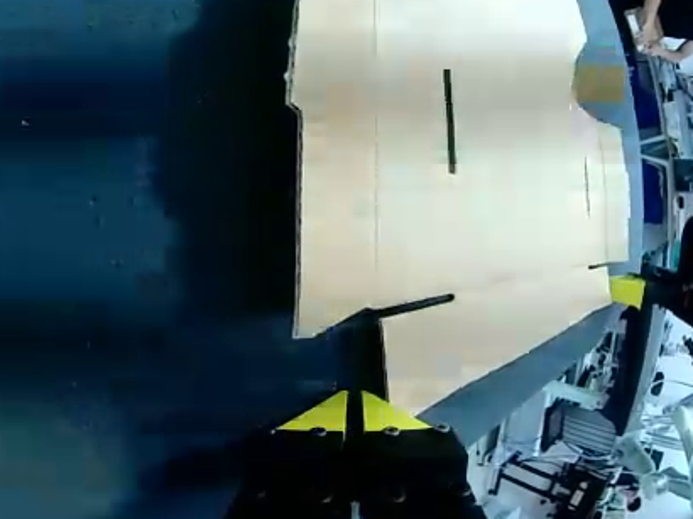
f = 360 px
[request] The spot at (533, 119) — depth?
[reply] Around 174 millimeters.
[request] farther from camera: the spot at (575, 393) or the spot at (443, 438)?
[reply] The spot at (575, 393).
[request] Estimate how far from the lens the spot at (208, 430) is.
[reply] Around 84 millimeters.
[request] Camera-wise, the spot at (347, 409) or the spot at (467, 21), which is closer?
[reply] The spot at (347, 409).
